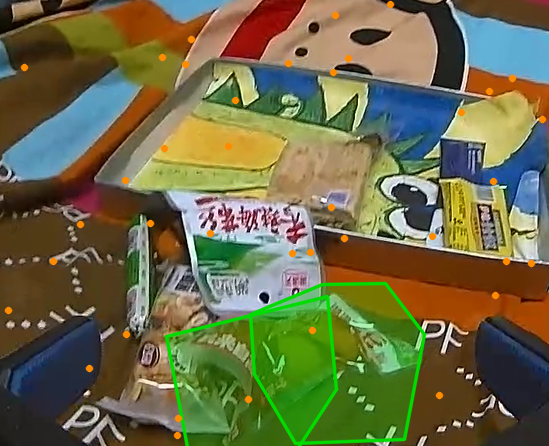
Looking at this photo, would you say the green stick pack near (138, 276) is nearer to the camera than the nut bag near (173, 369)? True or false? False
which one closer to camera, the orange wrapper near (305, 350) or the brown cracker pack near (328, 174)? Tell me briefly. Looks like the orange wrapper.
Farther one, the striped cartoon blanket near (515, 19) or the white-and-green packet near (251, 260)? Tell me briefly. That would be the striped cartoon blanket.
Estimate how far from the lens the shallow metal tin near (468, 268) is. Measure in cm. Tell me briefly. 37.5 cm from the camera.
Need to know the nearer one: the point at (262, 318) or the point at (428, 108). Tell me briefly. The point at (262, 318) is nearer the lens.
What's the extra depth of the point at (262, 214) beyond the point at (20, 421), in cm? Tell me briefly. By about 29.4 cm.
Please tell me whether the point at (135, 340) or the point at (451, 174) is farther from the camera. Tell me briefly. The point at (451, 174) is the more distant one.
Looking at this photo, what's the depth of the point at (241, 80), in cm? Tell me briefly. Depth: 61.1 cm.
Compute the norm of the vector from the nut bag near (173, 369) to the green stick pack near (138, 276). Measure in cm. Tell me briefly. Estimated: 9.5 cm.
